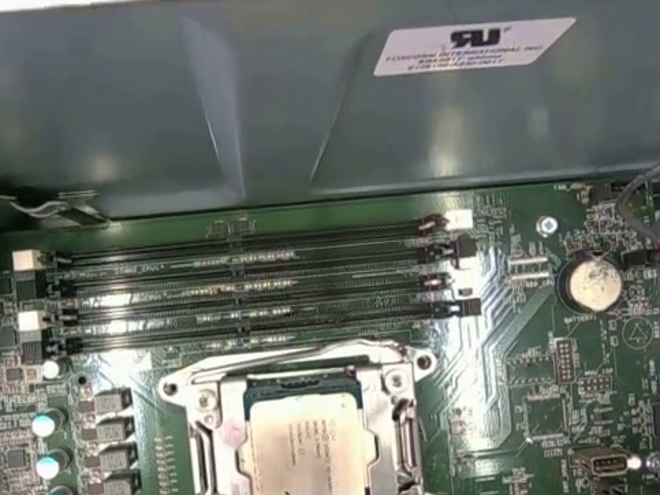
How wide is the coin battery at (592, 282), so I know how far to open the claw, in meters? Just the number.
0.024
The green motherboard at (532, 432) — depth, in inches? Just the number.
8.1
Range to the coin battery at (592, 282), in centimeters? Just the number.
20.1
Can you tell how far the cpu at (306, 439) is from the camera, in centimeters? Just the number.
19.5
